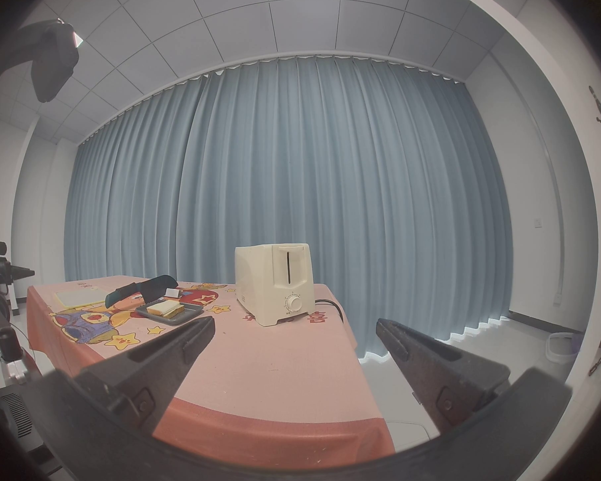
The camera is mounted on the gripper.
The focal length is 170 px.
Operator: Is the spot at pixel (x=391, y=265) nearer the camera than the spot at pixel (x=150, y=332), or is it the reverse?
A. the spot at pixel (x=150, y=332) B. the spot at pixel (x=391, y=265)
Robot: A
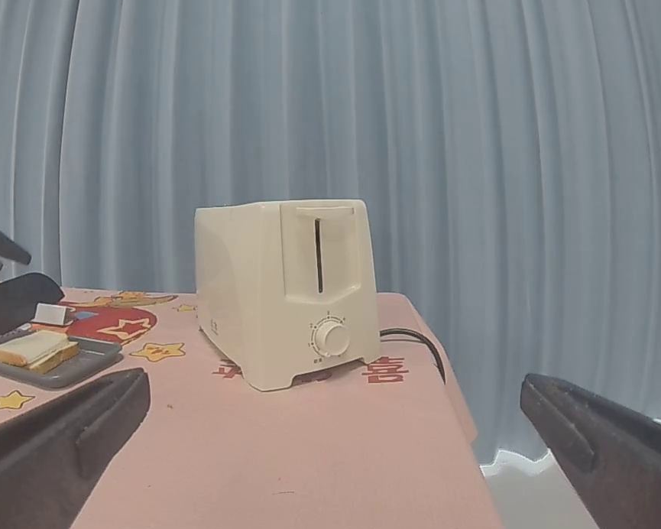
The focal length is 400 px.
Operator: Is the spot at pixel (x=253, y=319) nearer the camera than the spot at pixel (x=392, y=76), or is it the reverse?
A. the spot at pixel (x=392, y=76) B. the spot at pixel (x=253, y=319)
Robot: B
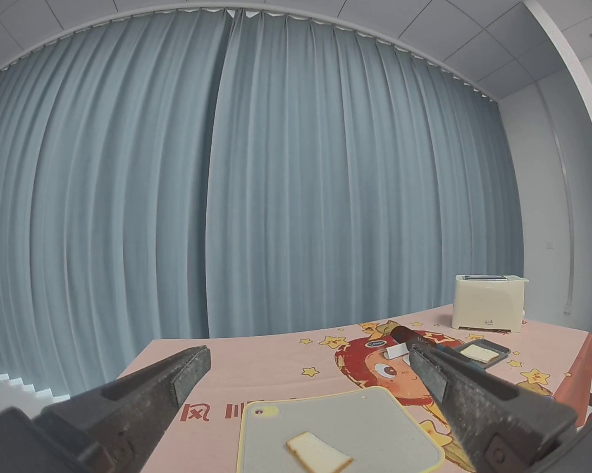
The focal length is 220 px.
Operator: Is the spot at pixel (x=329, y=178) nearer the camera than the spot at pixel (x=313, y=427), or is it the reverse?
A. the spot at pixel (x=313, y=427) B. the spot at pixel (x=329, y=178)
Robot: A
